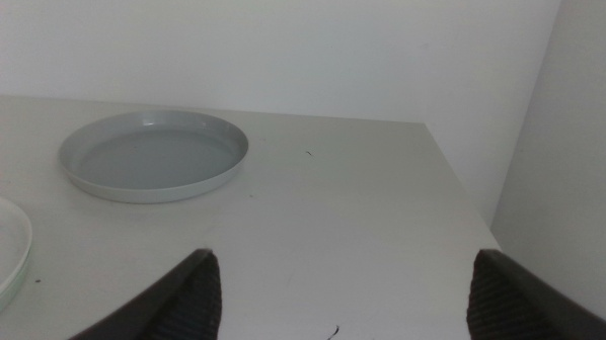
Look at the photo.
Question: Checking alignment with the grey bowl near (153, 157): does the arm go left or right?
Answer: Left

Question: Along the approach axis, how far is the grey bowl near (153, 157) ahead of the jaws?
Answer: 36.6 centimetres

